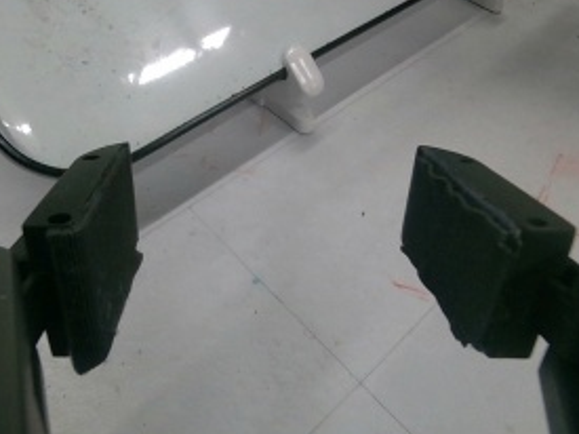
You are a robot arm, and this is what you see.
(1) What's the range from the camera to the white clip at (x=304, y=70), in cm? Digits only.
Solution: 19.1
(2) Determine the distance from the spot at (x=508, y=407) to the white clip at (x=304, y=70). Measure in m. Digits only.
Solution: 0.143
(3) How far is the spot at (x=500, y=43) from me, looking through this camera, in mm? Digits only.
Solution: 278
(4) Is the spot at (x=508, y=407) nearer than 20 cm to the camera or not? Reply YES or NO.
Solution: YES.
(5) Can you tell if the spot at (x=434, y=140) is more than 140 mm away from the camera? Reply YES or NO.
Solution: YES.
